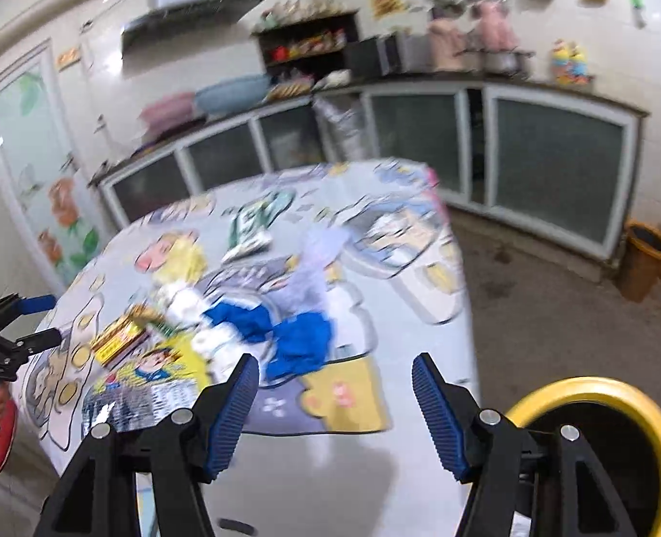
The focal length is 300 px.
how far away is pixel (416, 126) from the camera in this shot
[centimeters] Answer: 129.1 cm.
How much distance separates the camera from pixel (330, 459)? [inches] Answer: 7.2 in.
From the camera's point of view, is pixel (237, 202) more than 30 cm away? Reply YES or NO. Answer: YES.
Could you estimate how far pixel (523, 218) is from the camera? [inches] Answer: 41.3 in.
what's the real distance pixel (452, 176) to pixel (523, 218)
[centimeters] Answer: 39.8 cm.
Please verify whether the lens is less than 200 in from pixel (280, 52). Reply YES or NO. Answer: YES.
